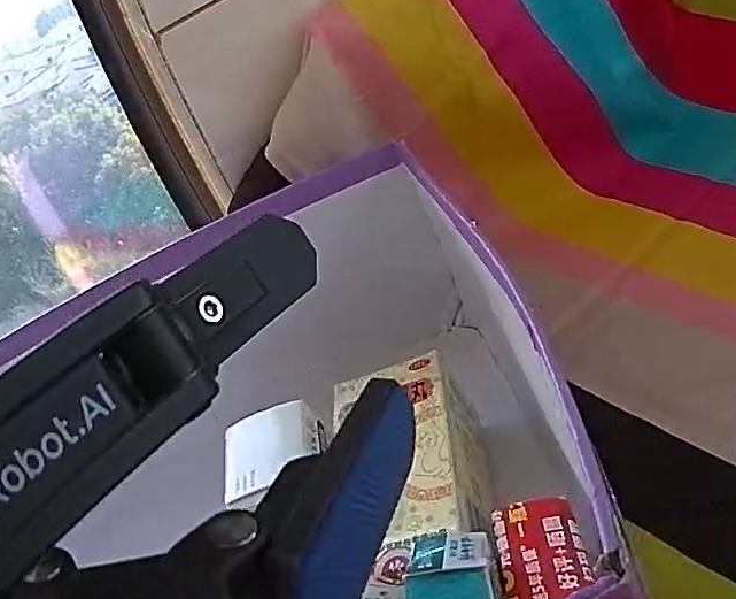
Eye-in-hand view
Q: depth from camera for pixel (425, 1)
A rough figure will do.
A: roughly 336 mm
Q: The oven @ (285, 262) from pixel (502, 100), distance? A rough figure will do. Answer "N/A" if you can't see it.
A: N/A
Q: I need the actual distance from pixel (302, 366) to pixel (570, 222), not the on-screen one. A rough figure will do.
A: roughly 182 mm
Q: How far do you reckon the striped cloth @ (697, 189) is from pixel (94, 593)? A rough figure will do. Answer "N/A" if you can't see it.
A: roughly 394 mm
